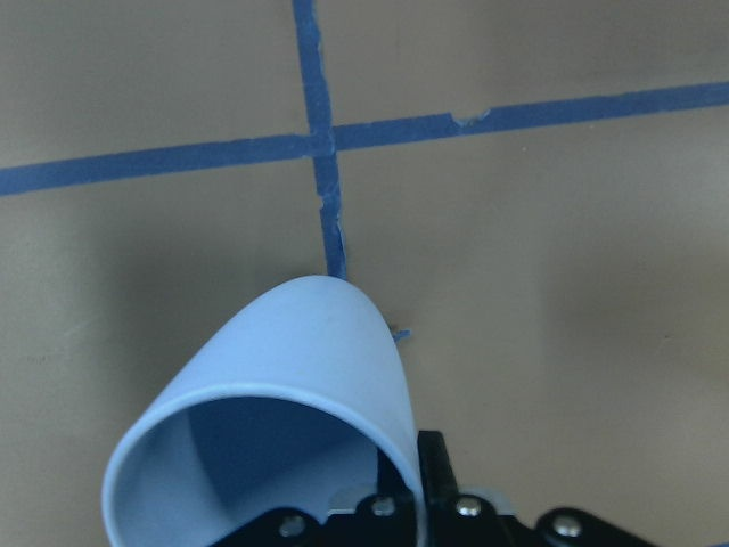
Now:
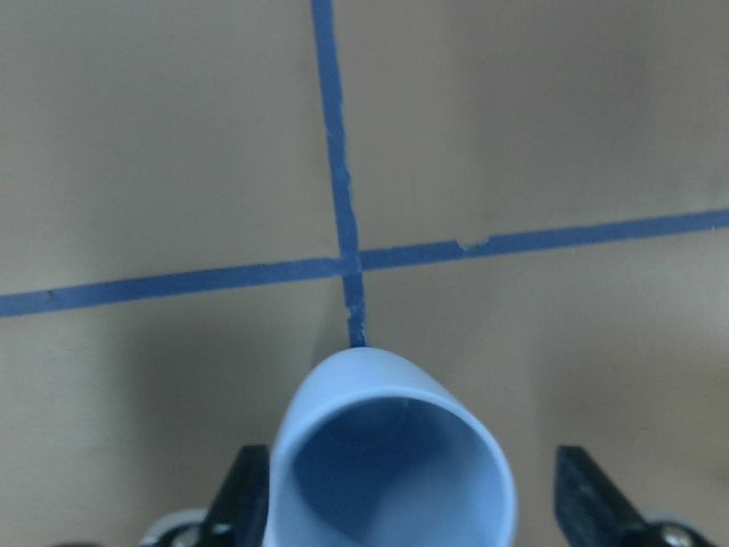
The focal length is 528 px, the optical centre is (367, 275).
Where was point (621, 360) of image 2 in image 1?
[644, 259]
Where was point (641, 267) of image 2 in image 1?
[674, 147]
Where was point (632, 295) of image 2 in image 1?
[661, 182]
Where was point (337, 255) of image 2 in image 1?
[306, 132]
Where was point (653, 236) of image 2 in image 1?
[689, 109]
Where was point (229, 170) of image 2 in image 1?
[169, 23]
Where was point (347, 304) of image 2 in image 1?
[320, 192]
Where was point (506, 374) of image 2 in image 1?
[508, 275]
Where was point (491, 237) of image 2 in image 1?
[492, 109]
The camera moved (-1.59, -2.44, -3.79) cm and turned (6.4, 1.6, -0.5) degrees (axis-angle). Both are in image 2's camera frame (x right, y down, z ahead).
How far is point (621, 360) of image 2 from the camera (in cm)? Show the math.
In image 1: (644, 259)
Lens distortion: small
Corrected for the turn = (644, 259) rotated by (-6.4, -1.6, 0.5) degrees = (626, 320)
Disparity in y = 320 − 360 = -40 px
Pixels from centre = 320 − 275 = 45 px
Depth = (focal length × move down − pixels from centre × move ahead) ÷ disparity = (528 × (-2.44) − 45 × (-3.79)) ÷ (-40) = (-1288.32 − (-170.55)) ÷ (-40) = -1117.77 ÷ (-40) = 27.9 cm
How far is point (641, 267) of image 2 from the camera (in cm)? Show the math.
In image 1: (674, 147)
Lens distortion: small
Corrected for the turn = (674, 147) rotated by (-6.4, -1.6, 0.5) degrees = (650, 212)
Disparity in y = 212 − 267 = -55 px
Pixels from centre = 212 − 275 = -63 px
Depth = (focal length × move down − pixels from centre × move ahead) ÷ disparity = (528 × (-2.44) − (-63) × (-3.79)) ÷ (-55) = (-1288.32 − 238.77) ÷ (-55) = -1527.09 ÷ (-55) = 27.8 cm
